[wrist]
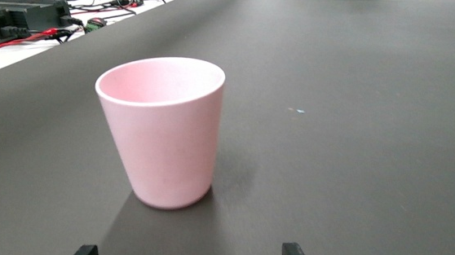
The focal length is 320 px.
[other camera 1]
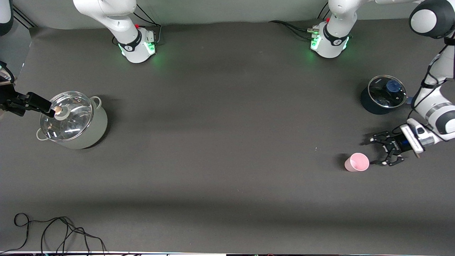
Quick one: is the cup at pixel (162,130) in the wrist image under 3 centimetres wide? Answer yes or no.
No
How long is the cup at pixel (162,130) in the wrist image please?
9.8 centimetres
